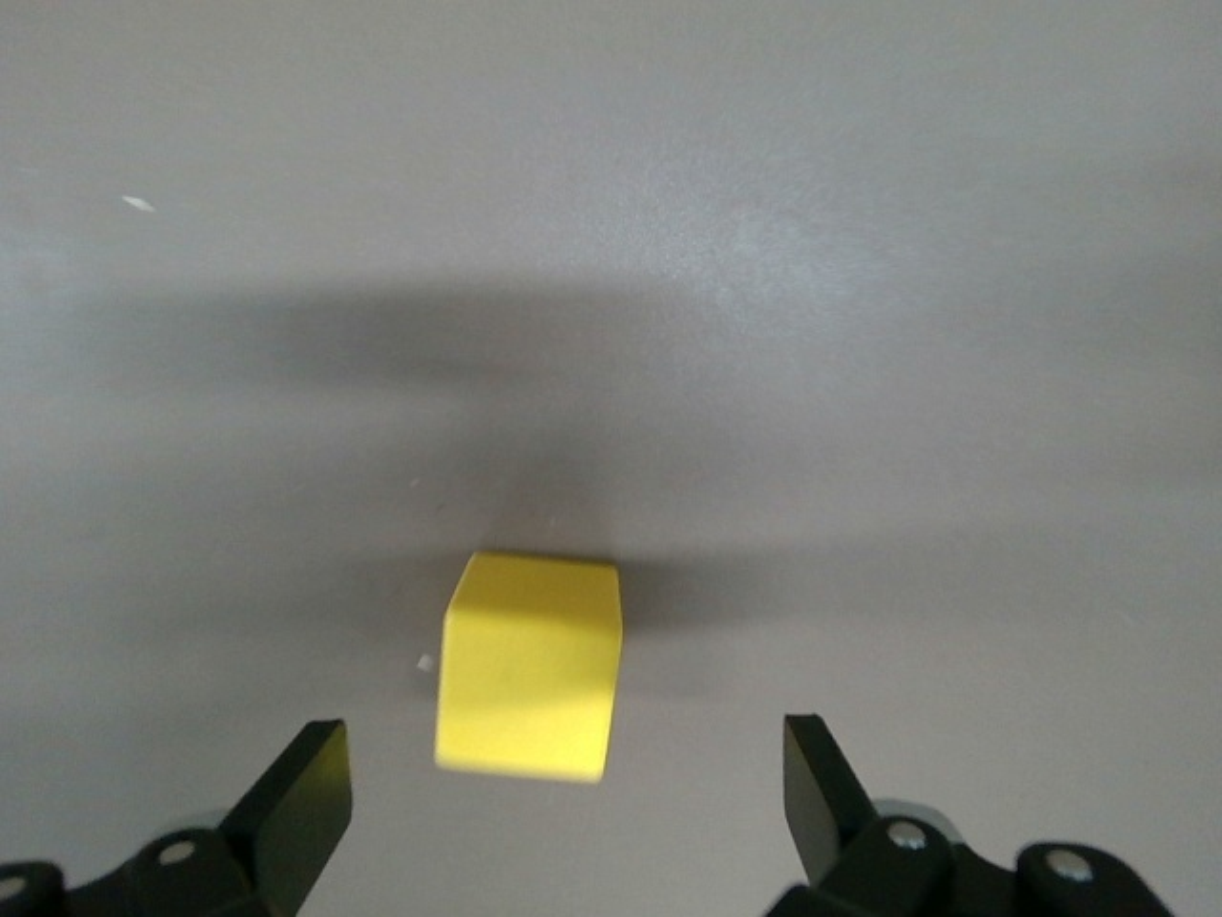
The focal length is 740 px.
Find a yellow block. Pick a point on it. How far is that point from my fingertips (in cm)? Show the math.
Where the fingertips would meet: pixel (567, 730), depth ≈ 16.4 cm
Yellow block: pixel (531, 639), depth ≈ 21.0 cm
Forward = object depth − fingertip depth = 21.0 − 16.4 = 4.6 cm
Right of the fingertips ≈ -1.3 cm
Down from the fingertips ≈ -0.9 cm
Straight-line distance = √(forward² + right² + down²) = √(4.6² + (-1.3)² + (-0.9)²) = 4.9 cm
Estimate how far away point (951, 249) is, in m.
0.235
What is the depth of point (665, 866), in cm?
28.2
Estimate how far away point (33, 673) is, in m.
0.259
